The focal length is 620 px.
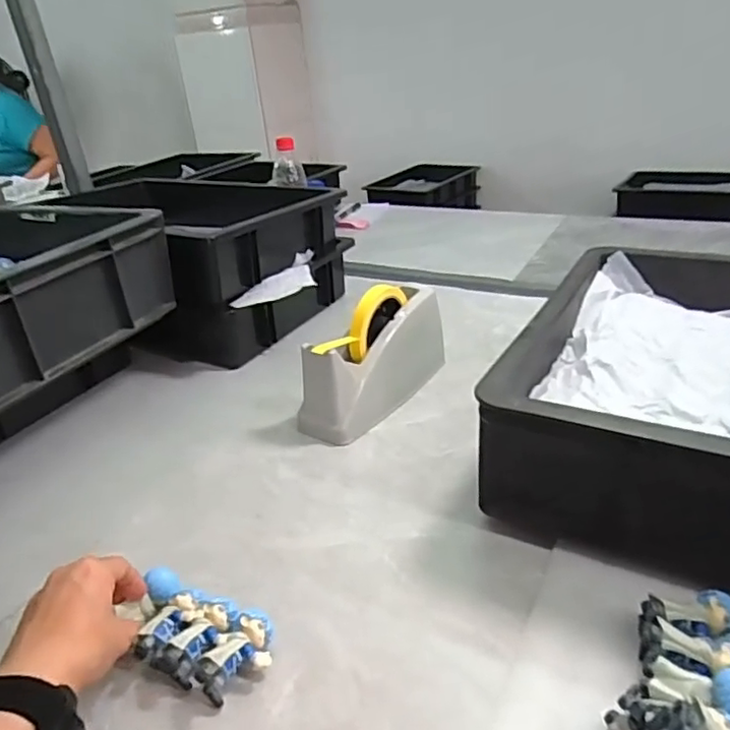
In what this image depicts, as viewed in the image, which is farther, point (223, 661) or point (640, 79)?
point (640, 79)

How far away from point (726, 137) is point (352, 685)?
2.17 meters

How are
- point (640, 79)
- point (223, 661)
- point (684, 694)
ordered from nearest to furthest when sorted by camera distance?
point (684, 694) → point (223, 661) → point (640, 79)

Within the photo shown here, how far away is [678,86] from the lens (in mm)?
2086

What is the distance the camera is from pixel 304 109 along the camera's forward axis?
2705 millimetres

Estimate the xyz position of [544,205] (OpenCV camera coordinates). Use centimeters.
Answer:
(73.3, -65.0, 254.7)

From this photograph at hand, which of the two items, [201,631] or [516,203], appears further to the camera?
[516,203]

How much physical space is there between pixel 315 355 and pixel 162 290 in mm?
235

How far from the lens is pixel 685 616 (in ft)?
1.31

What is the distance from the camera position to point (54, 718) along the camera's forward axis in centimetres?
32.5

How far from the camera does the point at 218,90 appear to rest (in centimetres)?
267.6

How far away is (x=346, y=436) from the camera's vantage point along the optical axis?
0.65 metres

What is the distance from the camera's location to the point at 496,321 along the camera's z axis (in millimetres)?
887

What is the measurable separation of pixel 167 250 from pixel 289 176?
1.481 ft

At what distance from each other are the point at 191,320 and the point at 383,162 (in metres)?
2.12

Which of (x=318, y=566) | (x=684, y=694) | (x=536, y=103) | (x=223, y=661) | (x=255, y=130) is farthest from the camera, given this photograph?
(x=255, y=130)

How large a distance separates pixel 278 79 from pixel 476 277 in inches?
78.25

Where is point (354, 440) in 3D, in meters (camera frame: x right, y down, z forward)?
(-0.011, 0.079, 0.649)

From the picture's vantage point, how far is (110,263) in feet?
2.15

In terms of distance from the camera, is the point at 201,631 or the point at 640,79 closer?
the point at 201,631

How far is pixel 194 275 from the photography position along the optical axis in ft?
2.44

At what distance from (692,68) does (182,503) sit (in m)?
2.21

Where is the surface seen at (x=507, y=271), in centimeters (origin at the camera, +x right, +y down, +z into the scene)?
(24.1, -15.7, 105.2)
